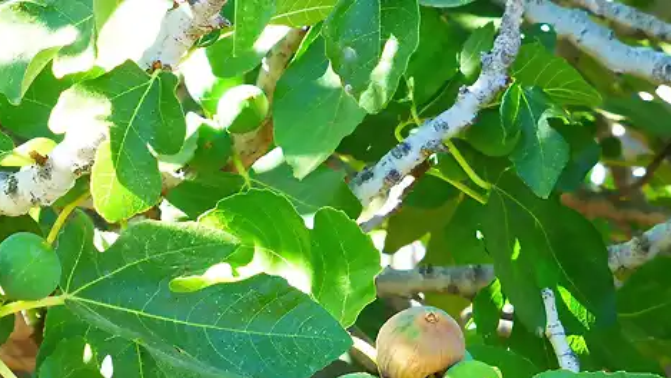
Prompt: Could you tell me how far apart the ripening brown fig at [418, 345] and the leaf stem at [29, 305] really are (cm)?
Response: 12

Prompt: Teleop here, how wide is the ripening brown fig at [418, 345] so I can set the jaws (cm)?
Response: 3

